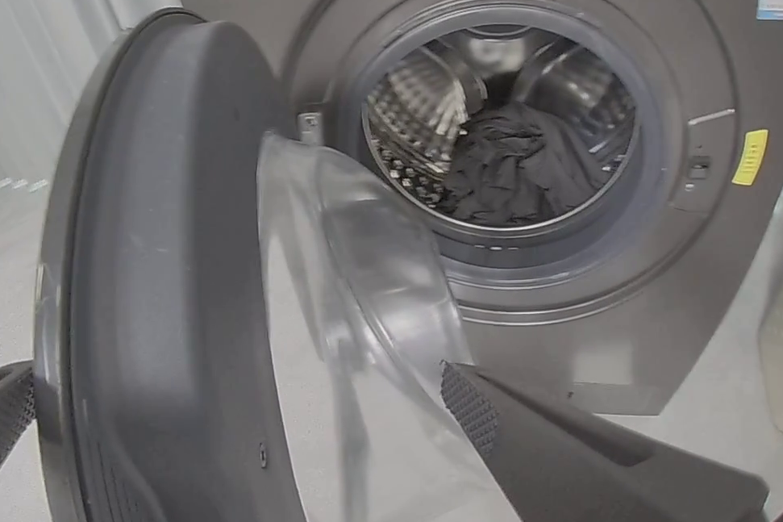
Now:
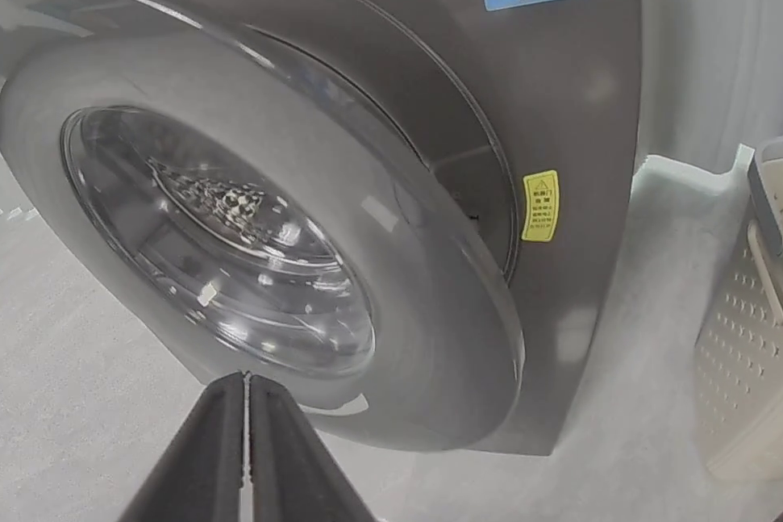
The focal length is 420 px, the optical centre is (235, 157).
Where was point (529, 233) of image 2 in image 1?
[738, 177]
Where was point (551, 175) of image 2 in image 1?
[764, 133]
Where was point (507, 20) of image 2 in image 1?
[764, 26]
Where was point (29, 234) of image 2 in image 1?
hidden
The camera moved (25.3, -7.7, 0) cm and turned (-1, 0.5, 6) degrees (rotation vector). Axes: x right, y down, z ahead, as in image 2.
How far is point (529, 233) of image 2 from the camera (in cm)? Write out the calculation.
Same point in image 1: (738, 177)
Lens distortion: too large to triangulate
Depth by eye ≈ 22.5 cm
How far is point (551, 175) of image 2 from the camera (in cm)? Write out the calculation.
Same point in image 1: (764, 133)
Lens distortion: too large to triangulate
Depth by eye ≈ 19.7 cm
